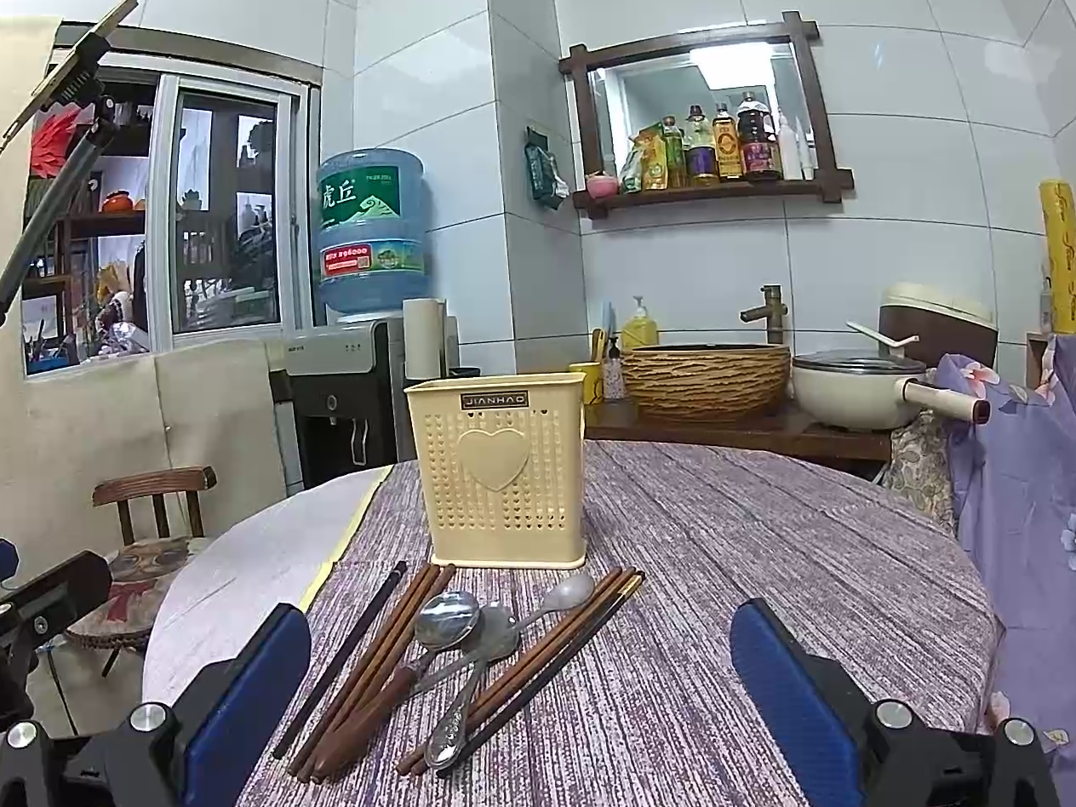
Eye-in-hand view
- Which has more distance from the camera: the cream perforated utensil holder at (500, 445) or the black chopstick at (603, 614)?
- The cream perforated utensil holder is further.
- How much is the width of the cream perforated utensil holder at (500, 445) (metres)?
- About 0.132 meters.
